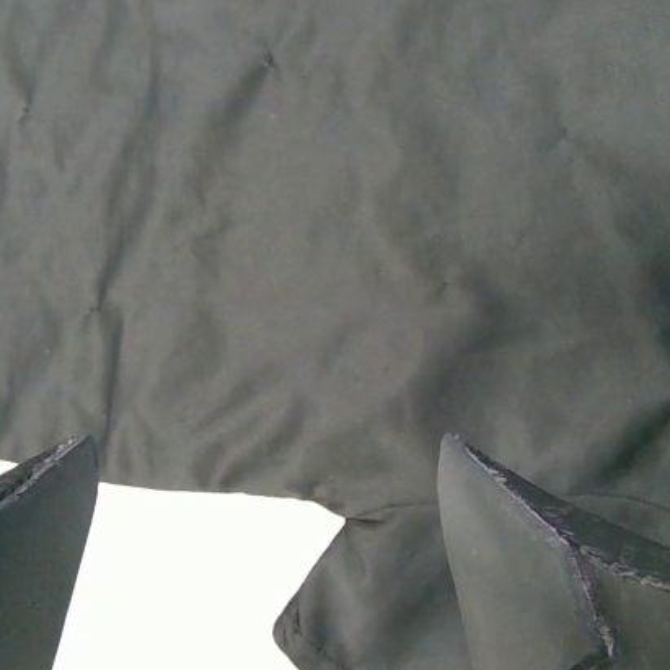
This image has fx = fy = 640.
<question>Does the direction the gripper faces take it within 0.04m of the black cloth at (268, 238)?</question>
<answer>No.</answer>
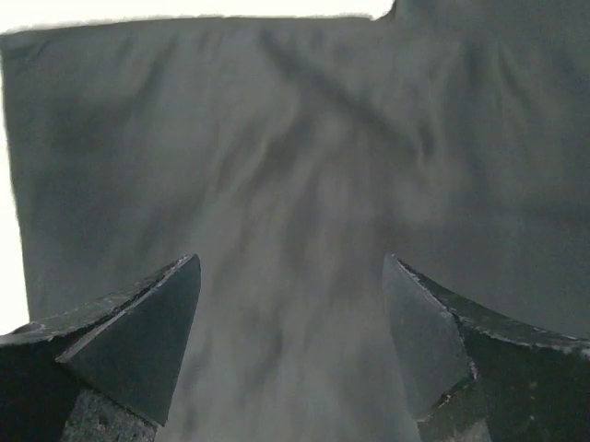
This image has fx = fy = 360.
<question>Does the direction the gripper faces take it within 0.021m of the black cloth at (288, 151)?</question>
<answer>No.</answer>
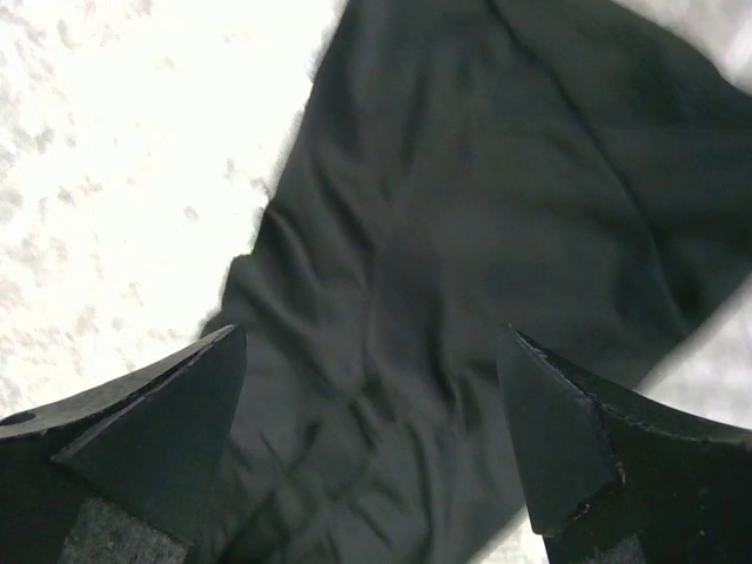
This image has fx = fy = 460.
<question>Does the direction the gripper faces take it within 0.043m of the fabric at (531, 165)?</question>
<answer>No.</answer>
